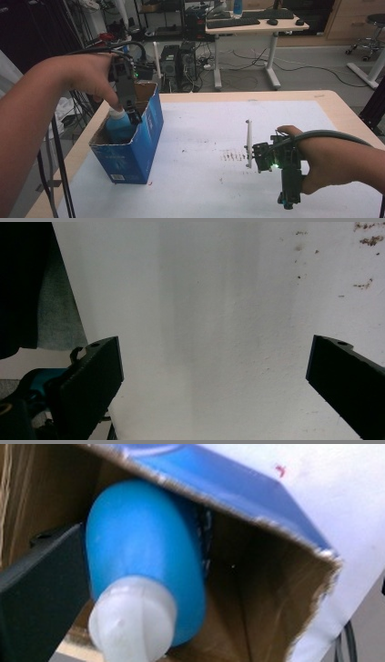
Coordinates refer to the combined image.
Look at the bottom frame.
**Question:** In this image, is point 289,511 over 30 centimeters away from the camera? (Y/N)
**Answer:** N

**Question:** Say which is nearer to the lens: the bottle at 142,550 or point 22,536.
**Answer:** The bottle at 142,550 is closer.

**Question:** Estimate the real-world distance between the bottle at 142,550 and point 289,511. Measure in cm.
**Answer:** Somewhere around 9.3 centimeters.

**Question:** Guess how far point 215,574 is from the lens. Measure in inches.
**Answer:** The depth is 11.6 inches.

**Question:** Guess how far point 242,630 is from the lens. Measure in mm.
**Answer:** Its depth is about 230 millimeters.

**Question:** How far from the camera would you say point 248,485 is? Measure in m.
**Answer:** Roughly 0.193 meters.

